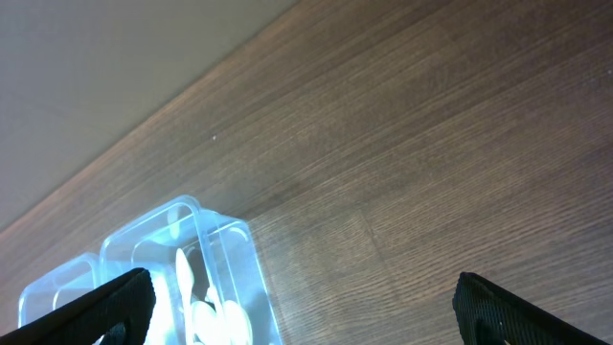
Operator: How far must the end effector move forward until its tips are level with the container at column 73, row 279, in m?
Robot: Estimated 0.198 meters.
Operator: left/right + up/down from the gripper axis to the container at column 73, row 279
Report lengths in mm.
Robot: You'd move 268 millimeters left and 190 millimeters down.
